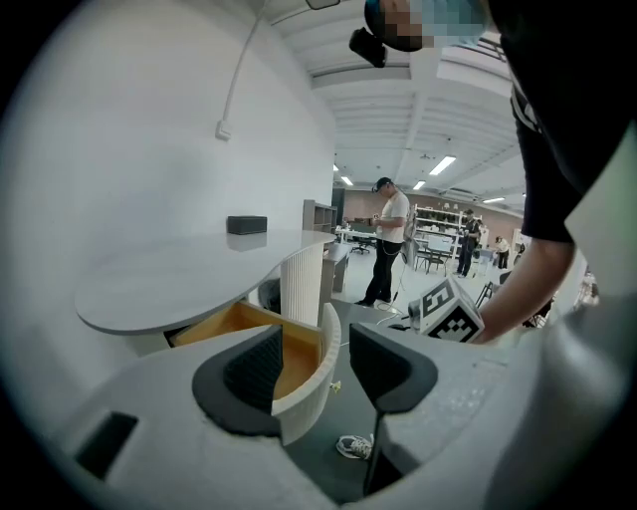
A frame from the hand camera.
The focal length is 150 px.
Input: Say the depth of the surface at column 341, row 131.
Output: 2.618 meters.
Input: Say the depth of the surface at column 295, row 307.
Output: 1.145 meters.
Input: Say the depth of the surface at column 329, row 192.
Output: 2.566 meters.
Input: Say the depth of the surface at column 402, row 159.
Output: 3.162 meters.
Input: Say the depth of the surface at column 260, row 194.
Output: 1.139 meters.
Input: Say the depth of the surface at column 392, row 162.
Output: 3.551 meters.
